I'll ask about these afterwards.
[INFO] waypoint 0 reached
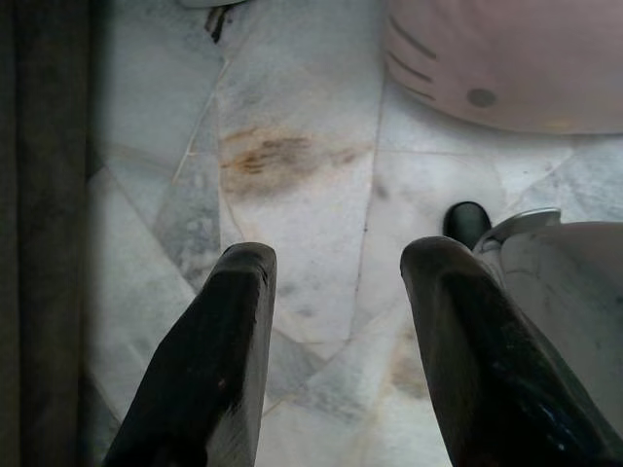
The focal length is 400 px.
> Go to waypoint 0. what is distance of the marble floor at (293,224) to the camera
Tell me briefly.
66.0 cm.
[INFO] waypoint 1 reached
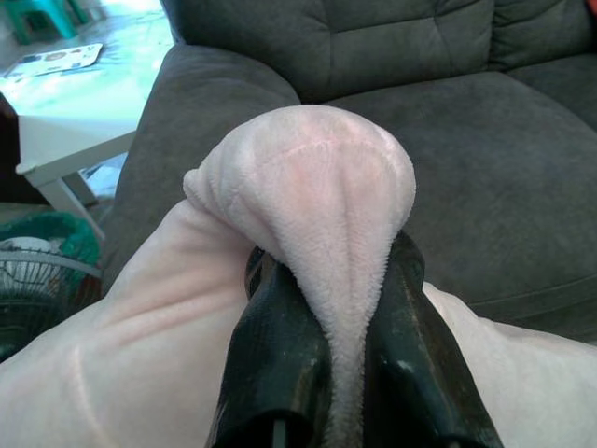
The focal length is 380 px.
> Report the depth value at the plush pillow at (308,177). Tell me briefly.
It's 6.4 cm away.
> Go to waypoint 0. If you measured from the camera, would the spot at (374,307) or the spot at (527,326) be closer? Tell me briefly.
Should be the spot at (527,326).
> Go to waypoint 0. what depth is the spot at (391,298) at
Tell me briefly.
I'd say 63.1 cm.
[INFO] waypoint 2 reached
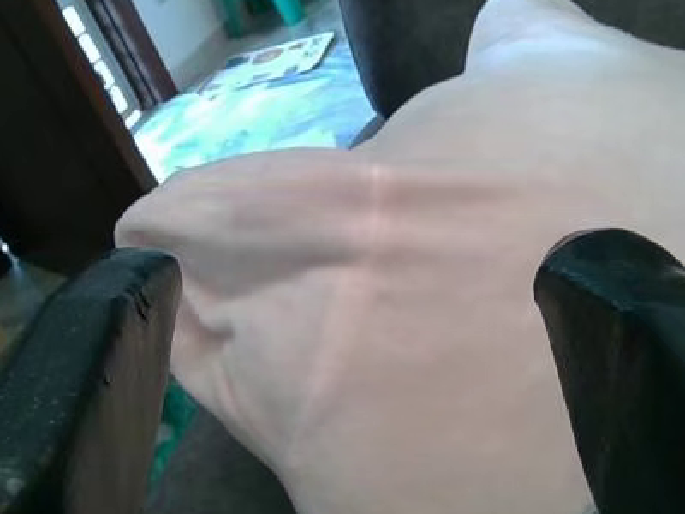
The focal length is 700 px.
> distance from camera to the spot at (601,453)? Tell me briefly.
Maybe 8.8 cm.
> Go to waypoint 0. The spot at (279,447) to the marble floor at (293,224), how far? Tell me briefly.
39.3 cm
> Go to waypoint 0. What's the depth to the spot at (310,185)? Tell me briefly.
About 65.1 cm.
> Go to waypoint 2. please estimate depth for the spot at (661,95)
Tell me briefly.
Depth: 30.9 cm.
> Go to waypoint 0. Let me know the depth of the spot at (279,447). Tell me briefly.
68.4 cm or so.
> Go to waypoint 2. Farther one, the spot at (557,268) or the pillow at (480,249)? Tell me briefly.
That's the pillow at (480,249).
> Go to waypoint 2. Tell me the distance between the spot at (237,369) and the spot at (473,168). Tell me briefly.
Around 11.8 cm.
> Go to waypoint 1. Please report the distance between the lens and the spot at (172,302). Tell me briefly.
Somewhere near 12.1 cm.
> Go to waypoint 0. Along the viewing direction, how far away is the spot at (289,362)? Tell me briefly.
The depth is 67.2 cm.
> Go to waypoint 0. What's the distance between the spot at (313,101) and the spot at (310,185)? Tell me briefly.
~13.5 cm
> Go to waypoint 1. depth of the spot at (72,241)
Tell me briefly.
I'd estimate 79.2 cm.
